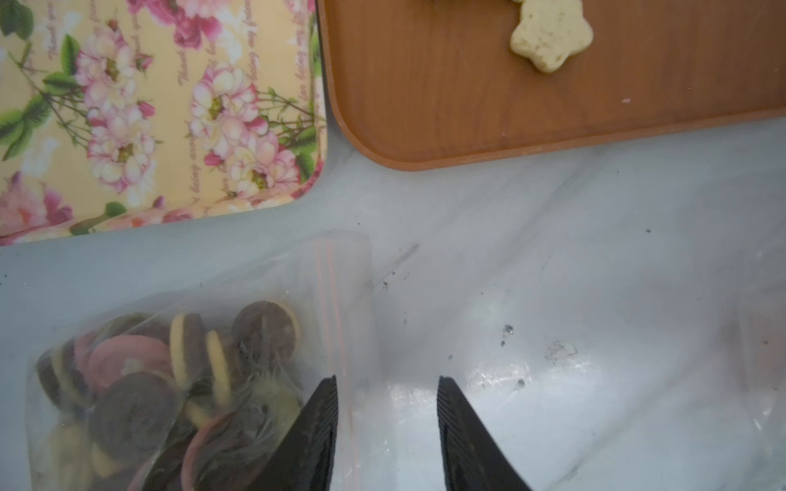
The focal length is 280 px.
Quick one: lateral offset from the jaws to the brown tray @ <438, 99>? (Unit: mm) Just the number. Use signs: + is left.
-22

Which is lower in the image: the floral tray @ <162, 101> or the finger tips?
the finger tips

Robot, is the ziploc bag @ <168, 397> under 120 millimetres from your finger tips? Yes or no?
yes

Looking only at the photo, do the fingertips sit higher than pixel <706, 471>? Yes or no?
yes

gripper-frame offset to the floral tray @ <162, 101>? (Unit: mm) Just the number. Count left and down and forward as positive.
110, -84, 85

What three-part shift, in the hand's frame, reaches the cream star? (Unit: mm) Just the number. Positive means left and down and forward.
-67, -107, 74

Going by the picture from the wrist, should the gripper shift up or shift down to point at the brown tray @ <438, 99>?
up

